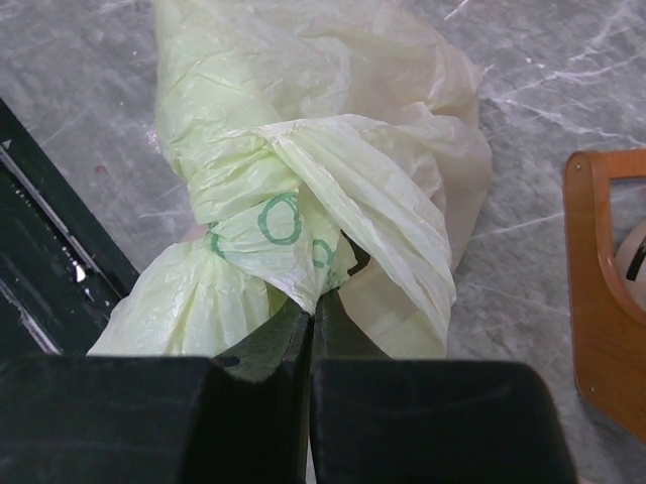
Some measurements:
As the crow flies, the knot at column 271, row 207 to pixel column 412, row 222 is 4.6 centimetres.
The knot at column 271, row 207 has a depth from the camera of 11.4 centimetres.
Between pixel column 461, row 310 and pixel column 88, row 118, the distance is 35.6 centimetres.
As far as I can tell, pixel column 323, row 217 is 11.8 centimetres from the camera.
The estimated distance from pixel column 323, row 217 to pixel column 527, row 39 is 29.4 centimetres.
The image puts pixel column 527, row 39 at a depth of 31.3 centimetres.
